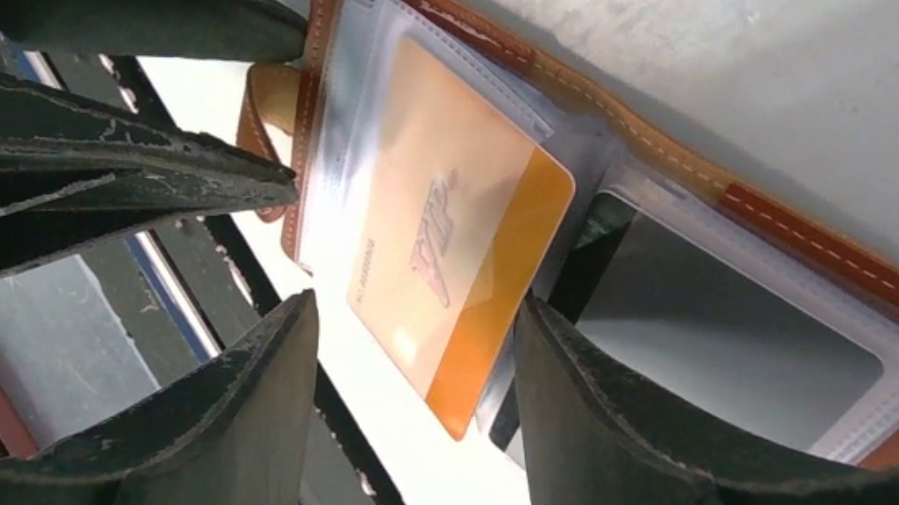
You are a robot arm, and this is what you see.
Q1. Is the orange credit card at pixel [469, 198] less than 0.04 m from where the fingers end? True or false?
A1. True

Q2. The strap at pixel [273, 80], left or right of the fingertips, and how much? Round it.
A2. For the fingers to line up with the strap at pixel [273, 80], the hand should shift 0.04 m to the left.

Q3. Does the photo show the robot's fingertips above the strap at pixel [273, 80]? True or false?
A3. False.

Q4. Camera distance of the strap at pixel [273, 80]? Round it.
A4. From the lens, the strap at pixel [273, 80] is about 0.18 m away.

